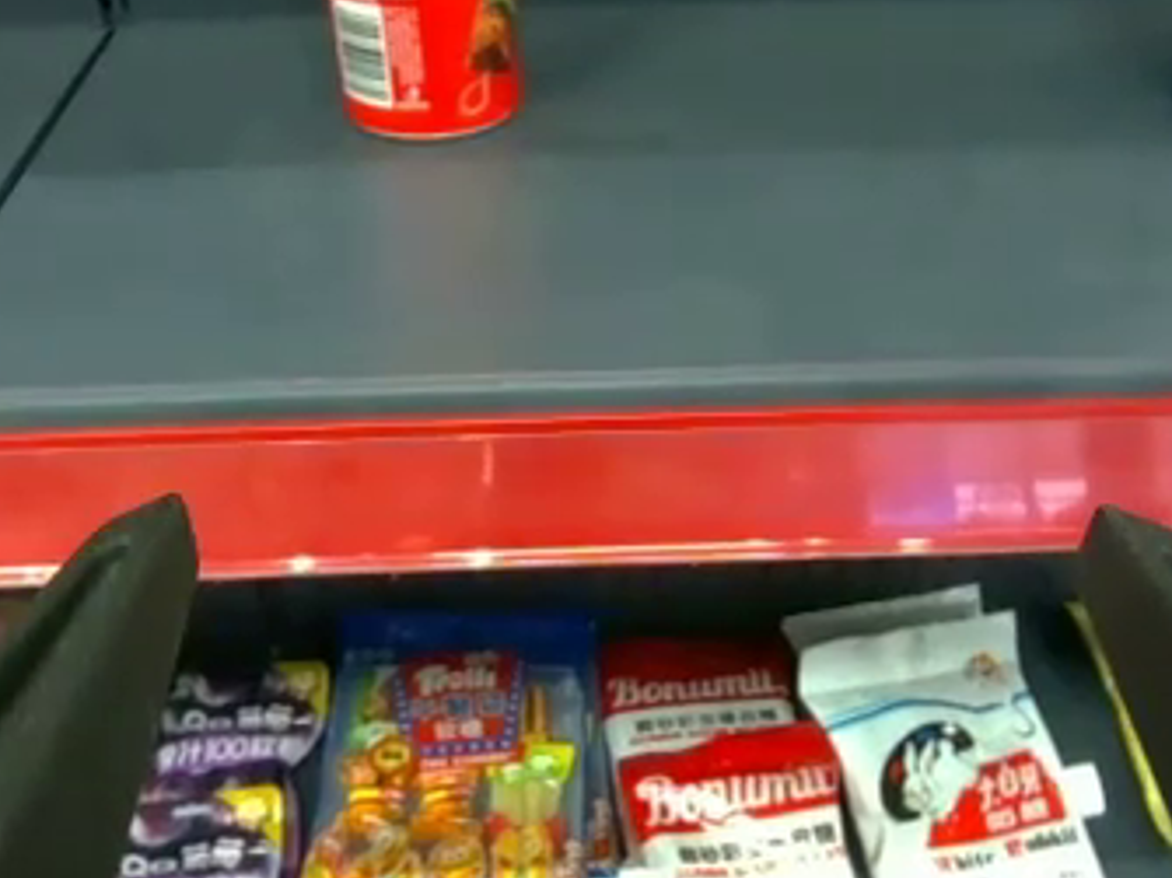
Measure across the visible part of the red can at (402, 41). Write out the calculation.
True span ~ 6.2 cm
Edge pixels: (337, 41), (516, 41)
Span in pixels = 516 - 337 = 179 px
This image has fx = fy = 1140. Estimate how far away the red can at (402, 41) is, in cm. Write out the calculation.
Distance = focal length * true span / span in pixels = 1140 * 6.2 / 179 = 39.5 cm
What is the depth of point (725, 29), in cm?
48.0
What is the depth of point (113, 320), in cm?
32.8
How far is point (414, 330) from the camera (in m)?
0.319
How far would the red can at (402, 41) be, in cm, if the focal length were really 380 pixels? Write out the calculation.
Distance = focal length * true span / span in pixels = 380 * 6.2 / 179 = 13.2 cm
